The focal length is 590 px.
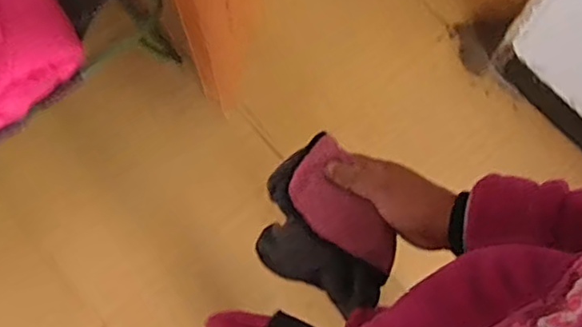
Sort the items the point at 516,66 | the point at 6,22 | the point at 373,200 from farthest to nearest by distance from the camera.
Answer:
the point at 516,66 → the point at 6,22 → the point at 373,200

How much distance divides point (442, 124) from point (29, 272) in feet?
3.824

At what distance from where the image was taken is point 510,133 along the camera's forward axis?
1.554 meters

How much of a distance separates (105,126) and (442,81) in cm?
90.6

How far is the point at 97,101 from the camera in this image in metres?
1.545

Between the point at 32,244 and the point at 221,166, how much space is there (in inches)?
21.11

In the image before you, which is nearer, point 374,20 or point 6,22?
point 6,22

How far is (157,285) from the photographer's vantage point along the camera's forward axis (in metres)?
1.584

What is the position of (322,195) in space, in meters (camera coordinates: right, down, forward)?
(0.028, 0.029, 0.530)

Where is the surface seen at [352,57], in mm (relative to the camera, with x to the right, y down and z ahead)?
(164, -284, 1571)

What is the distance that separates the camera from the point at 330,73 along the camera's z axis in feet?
5.152

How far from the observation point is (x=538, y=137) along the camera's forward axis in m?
1.537

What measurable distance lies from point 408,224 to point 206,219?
1.109 meters

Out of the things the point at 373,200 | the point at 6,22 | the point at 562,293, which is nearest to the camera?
the point at 562,293

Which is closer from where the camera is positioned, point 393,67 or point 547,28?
point 547,28

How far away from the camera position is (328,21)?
155.4cm

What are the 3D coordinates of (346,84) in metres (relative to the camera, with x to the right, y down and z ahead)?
(0.149, -0.213, 1.579)

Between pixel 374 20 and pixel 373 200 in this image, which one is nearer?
pixel 373 200

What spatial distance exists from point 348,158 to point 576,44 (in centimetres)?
98.0

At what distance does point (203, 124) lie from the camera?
1.553 meters

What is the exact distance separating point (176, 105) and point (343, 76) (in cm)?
45.0

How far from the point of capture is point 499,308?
301mm

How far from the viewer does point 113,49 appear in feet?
4.980
